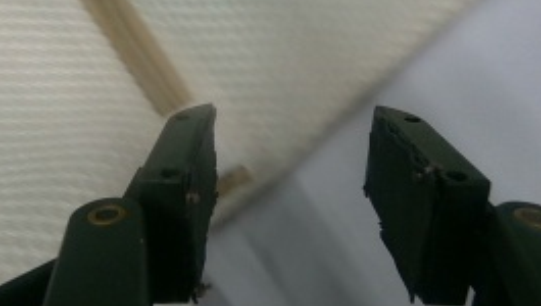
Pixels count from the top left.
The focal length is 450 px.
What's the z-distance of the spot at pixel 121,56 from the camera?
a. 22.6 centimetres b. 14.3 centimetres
b

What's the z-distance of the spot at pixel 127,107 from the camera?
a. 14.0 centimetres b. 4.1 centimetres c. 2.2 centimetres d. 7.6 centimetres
a

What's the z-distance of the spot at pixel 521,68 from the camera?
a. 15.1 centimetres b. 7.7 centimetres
a

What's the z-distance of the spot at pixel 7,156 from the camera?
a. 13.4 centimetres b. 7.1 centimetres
a

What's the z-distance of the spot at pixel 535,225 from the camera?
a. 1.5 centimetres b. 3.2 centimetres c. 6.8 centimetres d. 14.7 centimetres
c

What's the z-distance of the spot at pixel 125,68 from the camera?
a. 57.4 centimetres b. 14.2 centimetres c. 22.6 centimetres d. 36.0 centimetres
b

